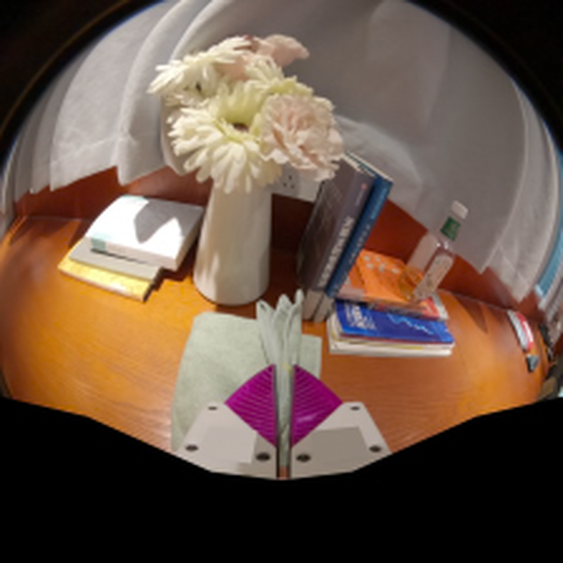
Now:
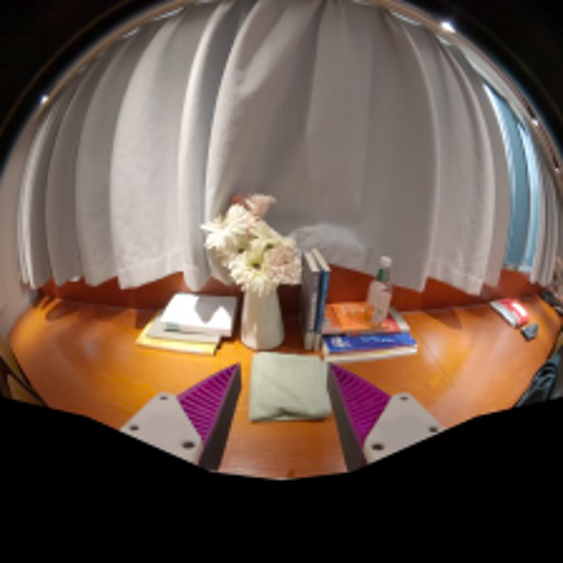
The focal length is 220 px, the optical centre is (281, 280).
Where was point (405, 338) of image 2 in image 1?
[442, 330]
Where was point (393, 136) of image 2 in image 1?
out of view
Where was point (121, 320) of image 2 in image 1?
[60, 235]
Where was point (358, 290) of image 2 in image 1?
[392, 239]
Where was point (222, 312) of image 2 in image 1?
[172, 228]
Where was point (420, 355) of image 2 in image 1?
[453, 361]
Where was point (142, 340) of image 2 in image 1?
[63, 264]
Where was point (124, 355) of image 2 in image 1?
[44, 286]
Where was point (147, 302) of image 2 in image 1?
[90, 210]
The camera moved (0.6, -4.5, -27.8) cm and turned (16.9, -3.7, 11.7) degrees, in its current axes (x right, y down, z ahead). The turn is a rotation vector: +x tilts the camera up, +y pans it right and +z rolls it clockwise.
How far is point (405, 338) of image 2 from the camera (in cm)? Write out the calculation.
In image 1: (442, 330)
Lens distortion: too large to triangulate
Depth by eye ≈ 58.2 cm
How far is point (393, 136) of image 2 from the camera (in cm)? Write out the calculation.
In image 1: out of view, so can't triangulate
Depth by eye ≈ 45.9 cm
